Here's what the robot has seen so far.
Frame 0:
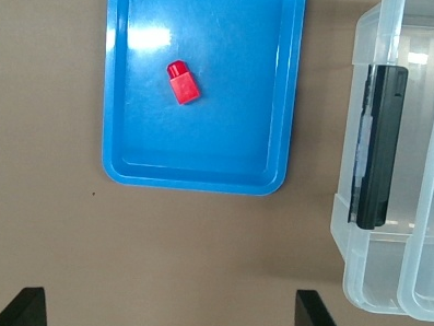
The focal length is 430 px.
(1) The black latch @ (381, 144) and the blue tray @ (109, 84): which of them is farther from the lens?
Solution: Ranking the black latch @ (381, 144) and the blue tray @ (109, 84) by depth, the farther comes out as the blue tray.
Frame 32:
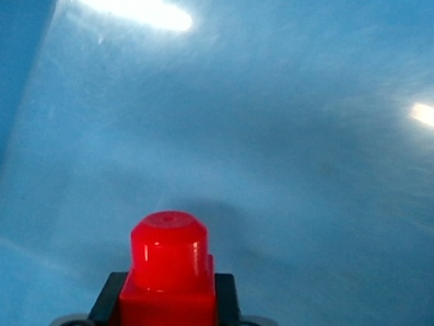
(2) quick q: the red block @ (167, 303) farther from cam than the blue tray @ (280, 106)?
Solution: no
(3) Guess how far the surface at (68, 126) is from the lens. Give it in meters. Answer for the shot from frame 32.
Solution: The camera is separated from the surface at (68, 126) by 0.178 meters.
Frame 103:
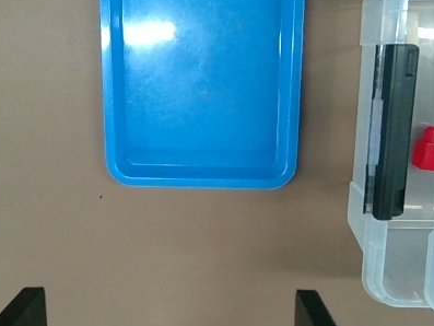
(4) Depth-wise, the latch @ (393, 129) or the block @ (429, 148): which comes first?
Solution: Out of the latch @ (393, 129) and the block @ (429, 148), closest to the camera is the latch.
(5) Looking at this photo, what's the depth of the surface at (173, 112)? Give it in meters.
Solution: The surface at (173, 112) is at a depth of 0.599 meters.
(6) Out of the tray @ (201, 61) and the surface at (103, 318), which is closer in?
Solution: When the tray @ (201, 61) and the surface at (103, 318) are compared by distance to the camera, the closer is the tray @ (201, 61).
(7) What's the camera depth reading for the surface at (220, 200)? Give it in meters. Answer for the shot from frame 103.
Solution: Looking through the camera, the surface at (220, 200) is about 0.629 meters away.
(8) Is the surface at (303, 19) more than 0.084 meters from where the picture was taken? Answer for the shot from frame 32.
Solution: yes
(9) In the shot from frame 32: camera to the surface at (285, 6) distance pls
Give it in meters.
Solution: The z-distance from the camera to the surface at (285, 6) is 0.166 meters.
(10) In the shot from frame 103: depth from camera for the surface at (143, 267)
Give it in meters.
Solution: Judging by eye, the surface at (143, 267) is 0.656 meters from the camera.
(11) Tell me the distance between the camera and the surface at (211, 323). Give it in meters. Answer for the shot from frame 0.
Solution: The camera depth at the surface at (211, 323) is 0.692 meters.
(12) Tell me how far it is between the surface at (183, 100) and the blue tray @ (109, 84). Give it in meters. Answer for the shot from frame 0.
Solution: The estimated distance from the blue tray @ (109, 84) to the surface at (183, 100) is 0.106 meters.
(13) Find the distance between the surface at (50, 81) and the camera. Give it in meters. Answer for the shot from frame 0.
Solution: Measured from the camera, the surface at (50, 81) is 0.605 meters away.
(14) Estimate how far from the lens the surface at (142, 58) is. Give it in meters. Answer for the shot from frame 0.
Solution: The surface at (142, 58) sits 0.601 meters from the camera.
